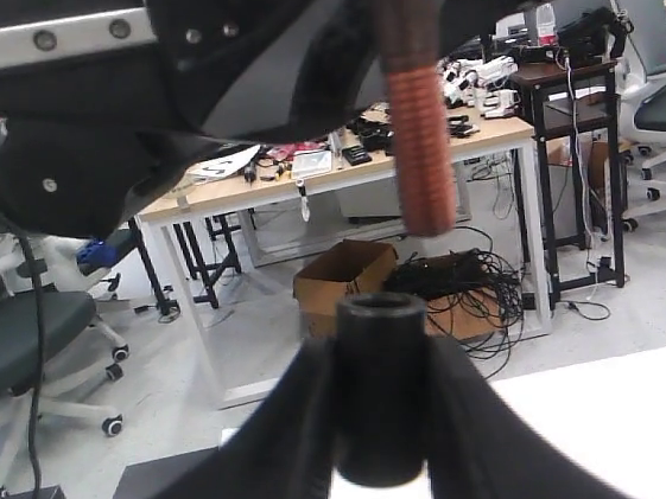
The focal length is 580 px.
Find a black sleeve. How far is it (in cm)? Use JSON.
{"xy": [381, 384], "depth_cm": 10.6}
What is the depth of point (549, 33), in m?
2.040
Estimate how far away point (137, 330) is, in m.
2.631
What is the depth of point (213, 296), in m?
2.705
